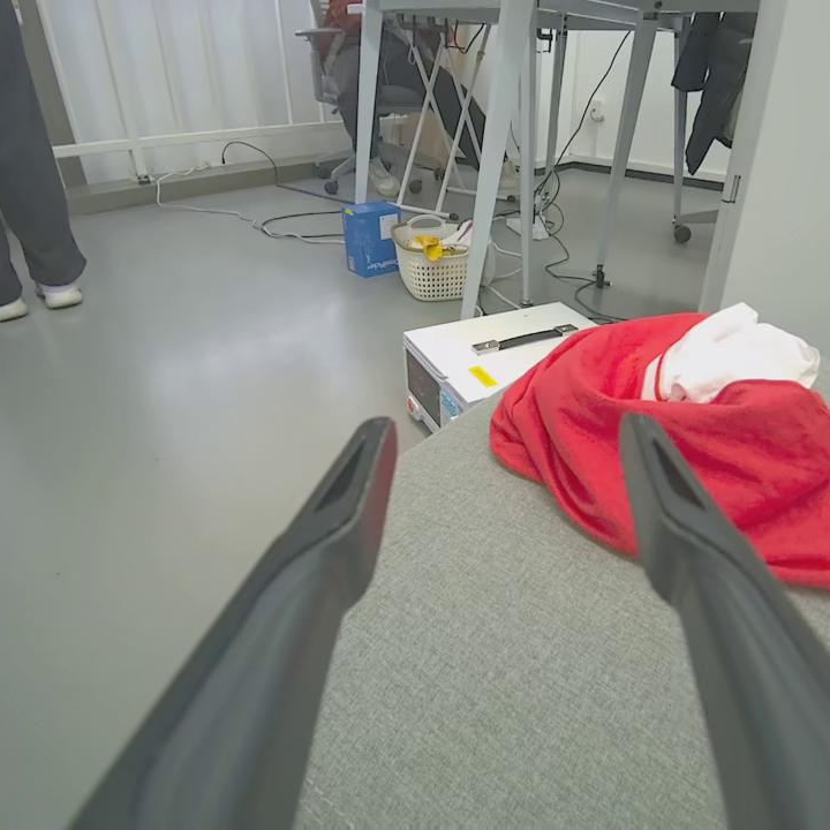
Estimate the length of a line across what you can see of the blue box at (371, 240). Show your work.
Physical size ≈ 19.7 cm
Edge pixels: (371, 202), (371, 276)
Size in the image = 276 - 202 = 74 px
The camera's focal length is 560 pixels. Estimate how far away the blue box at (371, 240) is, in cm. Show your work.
Distance from the camera = focal length · physical size / size in the image = 560 · 19.7 / 74 = 149.1 cm
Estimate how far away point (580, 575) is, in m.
0.26
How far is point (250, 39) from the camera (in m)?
2.38
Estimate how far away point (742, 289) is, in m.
0.72
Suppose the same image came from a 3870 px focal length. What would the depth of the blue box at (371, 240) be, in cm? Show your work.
Distance from the camera = focal length · physical size / size in the image = 3870 · 19.7 / 74 = 1030.3 cm
